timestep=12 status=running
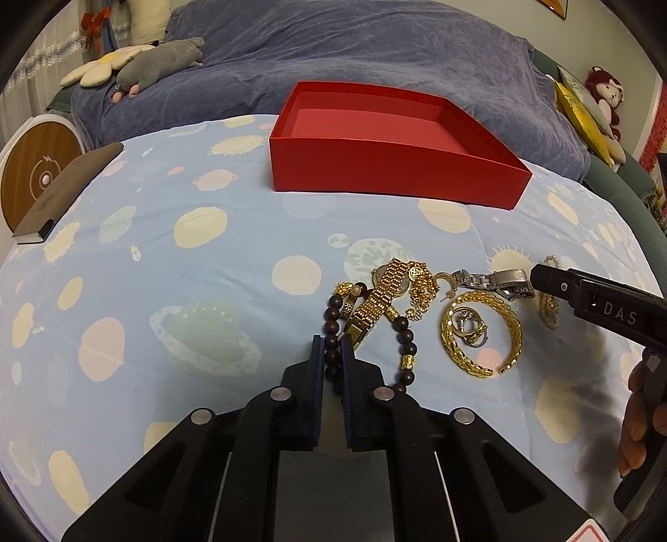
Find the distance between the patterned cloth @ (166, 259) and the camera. 15.3 centimeters, roughly.
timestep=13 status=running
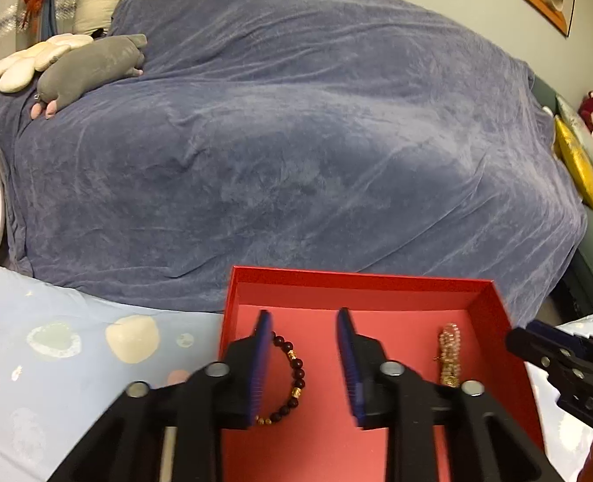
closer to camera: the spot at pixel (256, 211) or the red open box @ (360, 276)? Looks like the red open box @ (360, 276).
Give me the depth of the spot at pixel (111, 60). The spot at pixel (111, 60) sits about 58.1 centimeters away.
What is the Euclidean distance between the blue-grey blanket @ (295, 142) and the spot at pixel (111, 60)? That's roughly 73.0 centimeters.
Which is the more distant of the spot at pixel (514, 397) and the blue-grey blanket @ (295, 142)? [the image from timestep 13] The blue-grey blanket @ (295, 142) sits farther back.
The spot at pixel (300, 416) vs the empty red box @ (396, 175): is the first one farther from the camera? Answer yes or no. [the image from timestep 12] no
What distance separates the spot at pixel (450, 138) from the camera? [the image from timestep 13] 64.5 centimeters, roughly.
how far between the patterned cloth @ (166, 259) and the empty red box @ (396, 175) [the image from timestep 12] approx 18.6 centimeters
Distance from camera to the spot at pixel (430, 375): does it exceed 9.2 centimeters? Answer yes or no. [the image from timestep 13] yes
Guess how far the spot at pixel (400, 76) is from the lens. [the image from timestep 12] Close to 61.0 centimeters.
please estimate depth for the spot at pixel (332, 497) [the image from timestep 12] Somewhere near 8.4 centimeters.
